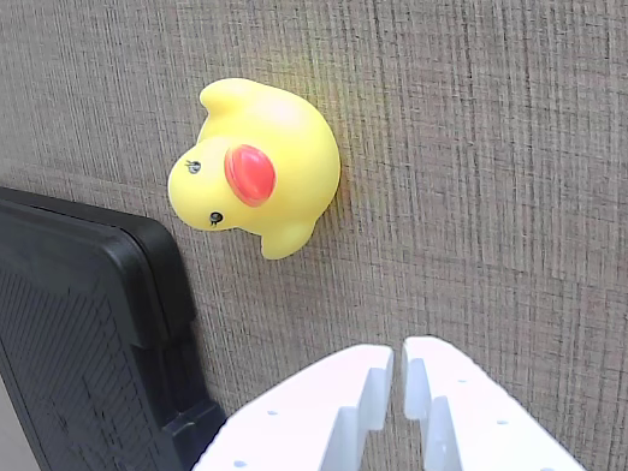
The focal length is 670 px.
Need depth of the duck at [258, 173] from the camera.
Roughly 0.132 m from the viewpoint.

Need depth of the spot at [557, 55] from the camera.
It's about 0.107 m away.

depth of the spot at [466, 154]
About 0.127 m from the camera.

